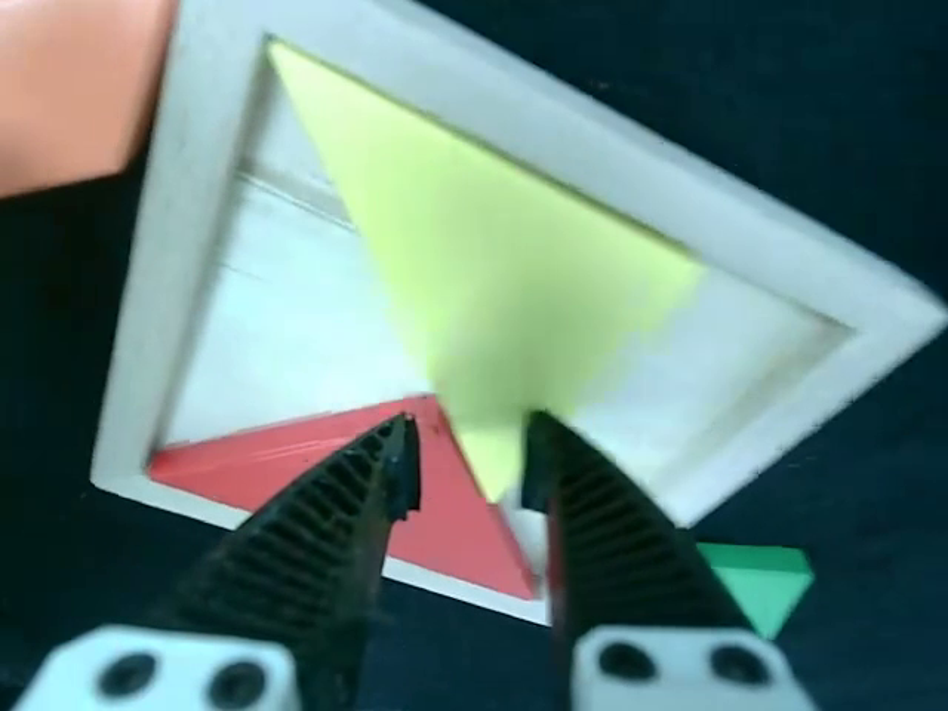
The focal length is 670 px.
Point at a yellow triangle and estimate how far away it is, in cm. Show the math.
Location: (522, 285)
Endpoints: (290, 97), (591, 378)
Span in the image = sqrt((591 - 290)^2 + (378 - 97)^2) = 412 px
True span: about 7.3 cm
Distance = focal length * true span / span in the image = 670 * 7.3 / 412 = 11.9 cm
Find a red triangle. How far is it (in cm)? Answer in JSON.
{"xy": [459, 536], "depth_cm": 16.8}
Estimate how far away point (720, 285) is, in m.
0.116
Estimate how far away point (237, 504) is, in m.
0.160
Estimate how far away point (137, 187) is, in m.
0.110
